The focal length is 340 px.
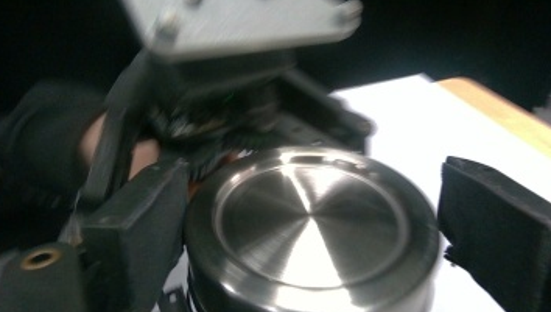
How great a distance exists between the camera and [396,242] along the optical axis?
7.8 centimetres

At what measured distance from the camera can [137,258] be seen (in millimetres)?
66

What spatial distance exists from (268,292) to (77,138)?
0.189 meters

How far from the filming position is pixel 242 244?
0.078 m

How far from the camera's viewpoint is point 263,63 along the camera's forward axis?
4.27 inches

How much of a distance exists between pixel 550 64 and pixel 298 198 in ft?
6.230

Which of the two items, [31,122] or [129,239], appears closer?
[129,239]

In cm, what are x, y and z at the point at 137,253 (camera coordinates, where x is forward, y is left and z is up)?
(6.6, 2.7, -1.9)

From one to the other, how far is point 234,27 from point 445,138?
449mm

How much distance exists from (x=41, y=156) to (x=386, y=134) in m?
0.400

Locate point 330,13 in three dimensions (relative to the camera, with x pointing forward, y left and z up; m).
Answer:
(0.100, -0.017, 0.042)

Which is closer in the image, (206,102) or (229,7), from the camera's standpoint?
(229,7)

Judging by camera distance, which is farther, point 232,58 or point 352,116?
point 352,116

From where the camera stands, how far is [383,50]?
3.527 feet

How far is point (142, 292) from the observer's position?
0.068m

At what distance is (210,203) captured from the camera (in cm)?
8.5

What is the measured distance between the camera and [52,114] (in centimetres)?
22.8
